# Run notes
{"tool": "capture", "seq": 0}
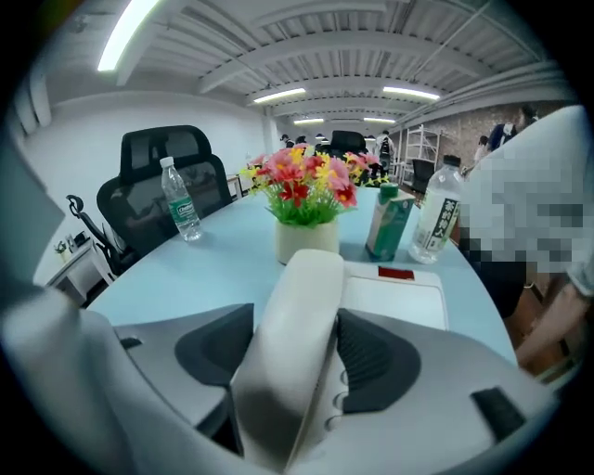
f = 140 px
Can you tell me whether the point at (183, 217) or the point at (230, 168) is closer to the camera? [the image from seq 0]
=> point at (183, 217)
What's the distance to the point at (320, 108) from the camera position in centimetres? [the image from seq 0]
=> 328.4
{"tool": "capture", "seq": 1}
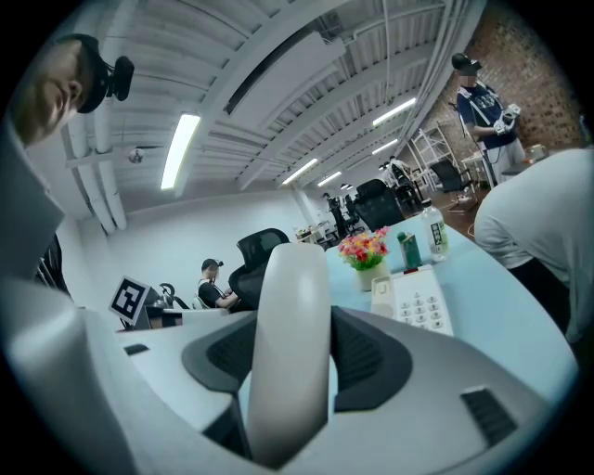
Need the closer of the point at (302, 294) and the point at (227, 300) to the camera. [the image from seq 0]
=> point at (302, 294)
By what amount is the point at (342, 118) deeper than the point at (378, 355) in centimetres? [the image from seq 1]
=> 272.7
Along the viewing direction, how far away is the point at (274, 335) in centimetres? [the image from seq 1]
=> 7.6
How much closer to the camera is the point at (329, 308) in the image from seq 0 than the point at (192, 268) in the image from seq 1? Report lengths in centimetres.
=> 205.4
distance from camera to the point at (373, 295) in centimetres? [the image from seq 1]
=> 31.5
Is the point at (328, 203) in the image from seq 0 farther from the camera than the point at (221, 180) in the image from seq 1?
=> no
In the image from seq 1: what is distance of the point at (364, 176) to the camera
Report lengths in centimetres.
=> 439.9
